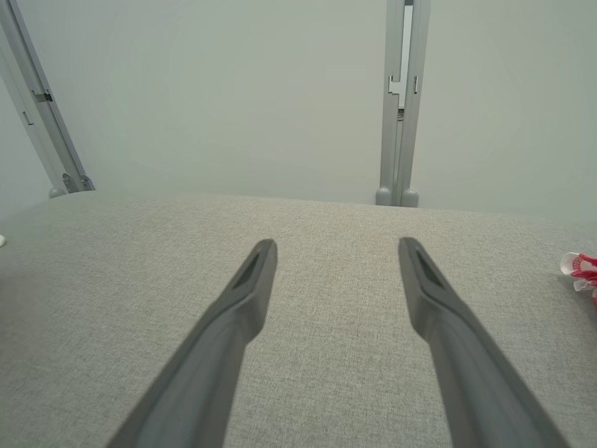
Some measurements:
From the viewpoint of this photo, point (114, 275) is 0.325 meters away.
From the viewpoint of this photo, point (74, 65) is 0.866 meters away.
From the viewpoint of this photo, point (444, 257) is 0.302 meters away.
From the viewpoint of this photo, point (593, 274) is 0.215 meters away.
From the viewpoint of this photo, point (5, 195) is 0.816 meters away.
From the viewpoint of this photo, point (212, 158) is 0.886 meters away.
